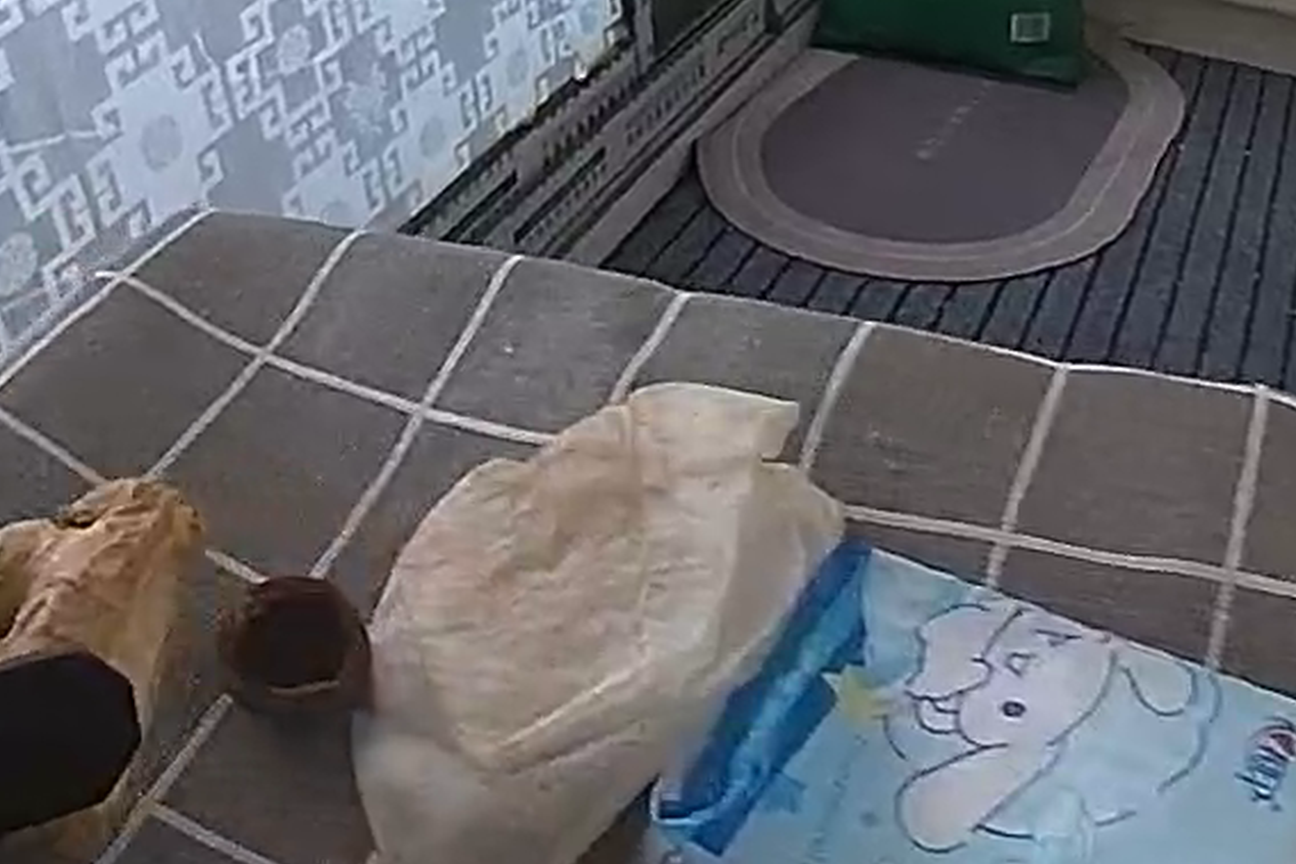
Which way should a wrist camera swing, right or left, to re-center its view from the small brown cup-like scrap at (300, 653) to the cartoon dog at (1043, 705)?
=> right
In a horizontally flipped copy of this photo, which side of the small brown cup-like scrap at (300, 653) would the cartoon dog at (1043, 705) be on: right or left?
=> left
